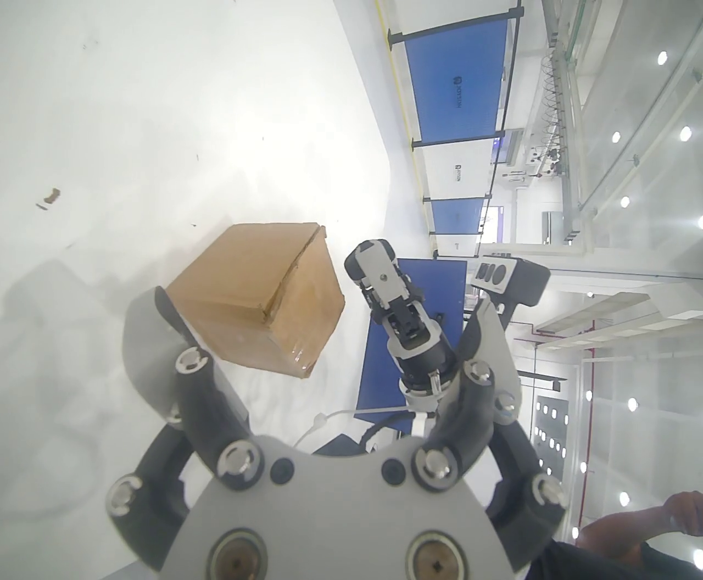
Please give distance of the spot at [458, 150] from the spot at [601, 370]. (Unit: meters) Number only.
5.576

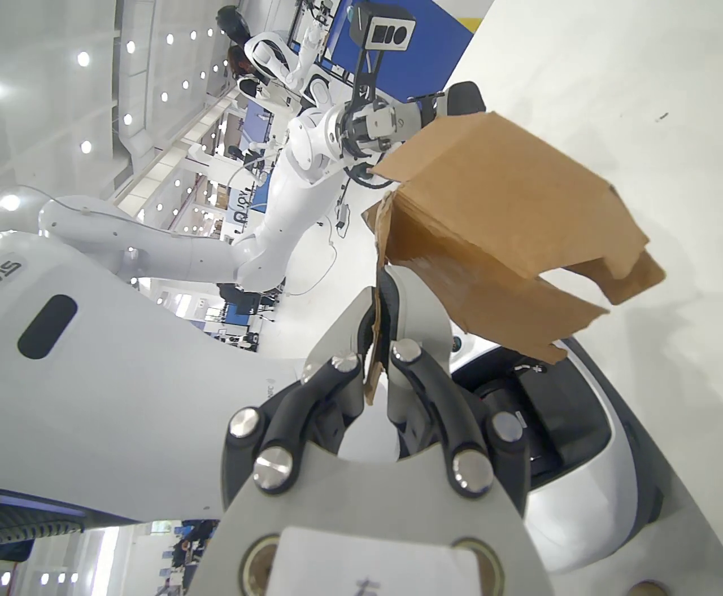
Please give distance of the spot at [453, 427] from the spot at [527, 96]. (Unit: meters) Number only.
0.516

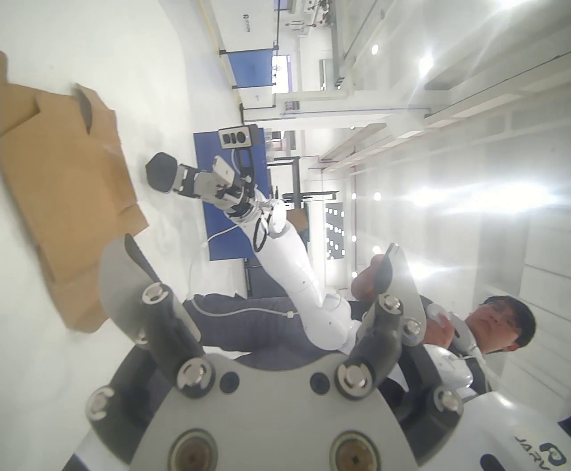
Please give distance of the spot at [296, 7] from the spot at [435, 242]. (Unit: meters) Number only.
6.411

